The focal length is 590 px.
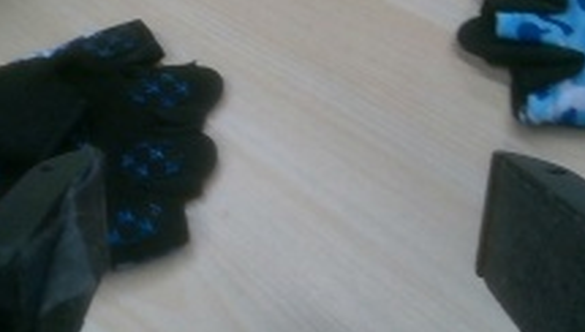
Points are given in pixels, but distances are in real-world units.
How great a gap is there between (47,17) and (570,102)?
183mm

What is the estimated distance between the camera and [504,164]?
9.9cm

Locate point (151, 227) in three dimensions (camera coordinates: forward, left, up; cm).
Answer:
(15.5, 3.8, -1.6)

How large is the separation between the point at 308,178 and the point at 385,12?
75 millimetres

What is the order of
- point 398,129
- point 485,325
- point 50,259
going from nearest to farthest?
point 50,259 < point 485,325 < point 398,129

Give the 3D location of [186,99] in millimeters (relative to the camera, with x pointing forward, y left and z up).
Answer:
(184, 34, 21)

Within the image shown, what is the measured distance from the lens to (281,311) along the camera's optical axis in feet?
0.50

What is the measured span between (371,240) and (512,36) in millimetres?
80

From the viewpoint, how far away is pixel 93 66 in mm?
188

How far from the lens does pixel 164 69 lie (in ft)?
0.62

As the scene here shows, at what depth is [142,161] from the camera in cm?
17.0

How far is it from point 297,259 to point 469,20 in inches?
4.23

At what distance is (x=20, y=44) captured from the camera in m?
0.21

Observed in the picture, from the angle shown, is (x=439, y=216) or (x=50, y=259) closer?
(x=50, y=259)

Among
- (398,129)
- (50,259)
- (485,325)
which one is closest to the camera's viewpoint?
(50,259)

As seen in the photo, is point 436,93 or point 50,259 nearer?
point 50,259

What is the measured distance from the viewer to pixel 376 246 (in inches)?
6.34

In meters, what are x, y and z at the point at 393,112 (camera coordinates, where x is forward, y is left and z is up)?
(0.187, -0.031, 0.017)

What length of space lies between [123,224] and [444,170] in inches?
3.60

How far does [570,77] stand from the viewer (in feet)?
0.59

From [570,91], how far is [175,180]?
11.5 cm

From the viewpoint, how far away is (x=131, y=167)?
0.17 metres

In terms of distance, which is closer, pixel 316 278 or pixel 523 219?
pixel 523 219
